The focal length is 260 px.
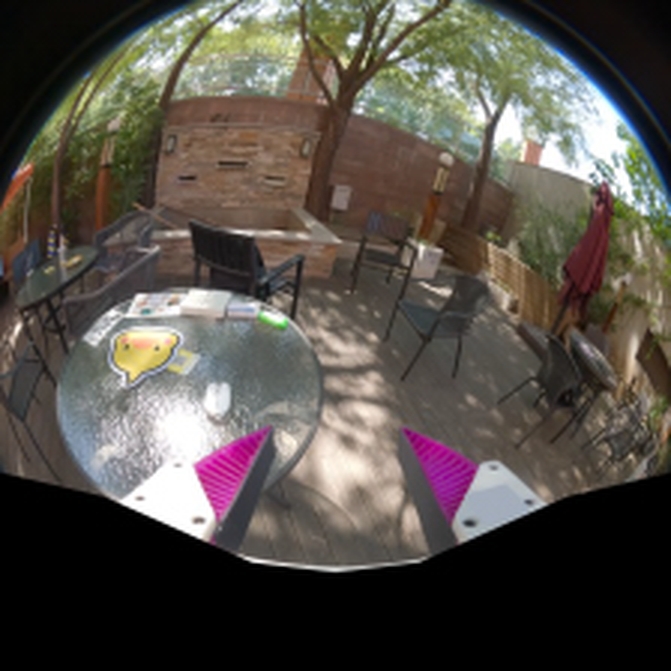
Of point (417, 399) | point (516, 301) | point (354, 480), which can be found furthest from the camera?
point (516, 301)

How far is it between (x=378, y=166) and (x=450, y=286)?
2.639 m

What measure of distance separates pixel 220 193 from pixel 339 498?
429.7 cm

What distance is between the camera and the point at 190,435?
1.409ft

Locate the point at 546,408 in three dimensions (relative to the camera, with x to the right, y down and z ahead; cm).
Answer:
(210.4, 74.2, 187.7)

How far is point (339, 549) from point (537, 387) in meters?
2.550

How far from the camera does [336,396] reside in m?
1.584

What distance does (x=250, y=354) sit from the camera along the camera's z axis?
663mm

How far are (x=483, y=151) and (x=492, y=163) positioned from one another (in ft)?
2.039

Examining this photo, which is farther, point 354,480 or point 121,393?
point 354,480

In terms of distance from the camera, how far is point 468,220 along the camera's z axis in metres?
4.878

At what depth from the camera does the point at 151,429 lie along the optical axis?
1.321 ft

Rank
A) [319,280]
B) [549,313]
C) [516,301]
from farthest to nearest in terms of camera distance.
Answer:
[516,301] > [549,313] > [319,280]

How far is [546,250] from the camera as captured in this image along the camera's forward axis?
4.028 metres

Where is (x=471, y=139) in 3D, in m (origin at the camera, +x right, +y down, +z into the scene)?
(3.094, -4.448, 4.021)

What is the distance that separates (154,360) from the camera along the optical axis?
548mm

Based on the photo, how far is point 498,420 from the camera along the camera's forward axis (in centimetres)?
165.4

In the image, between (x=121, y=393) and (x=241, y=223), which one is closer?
(x=121, y=393)

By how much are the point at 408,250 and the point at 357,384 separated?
252.3 cm

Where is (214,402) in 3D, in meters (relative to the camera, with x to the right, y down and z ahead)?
(-0.253, 0.142, 0.491)

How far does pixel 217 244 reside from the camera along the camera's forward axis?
3.919ft

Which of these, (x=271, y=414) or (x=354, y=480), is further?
(x=354, y=480)

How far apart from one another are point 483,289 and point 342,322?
121.2 centimetres
